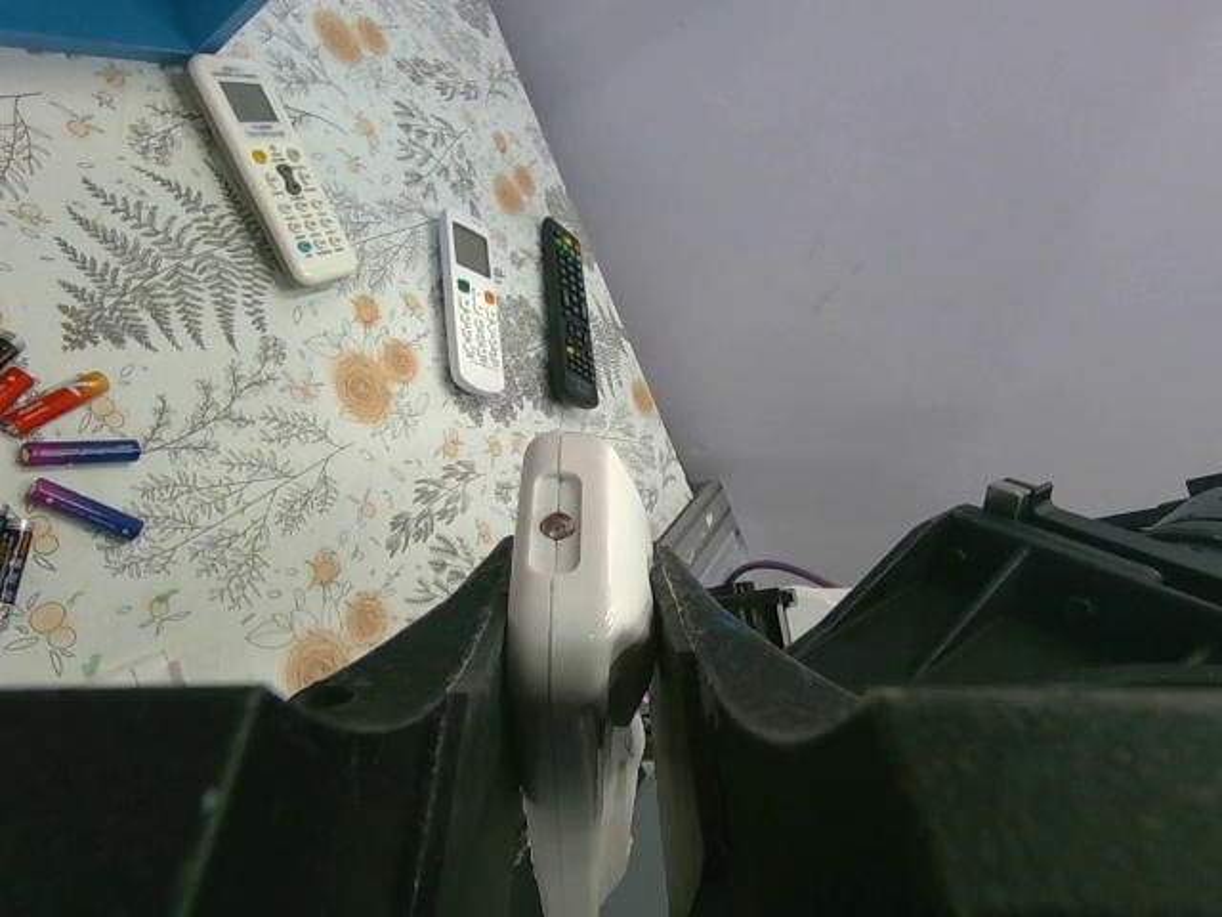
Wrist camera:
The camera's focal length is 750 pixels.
shallower of the black remote @ (569, 348) and the white remote control @ (249, 119) ... The white remote control.
the battery @ (90, 449) z-depth ... 31 centimeters.
real length of the white remote control @ (249, 119) ... 13 centimeters.
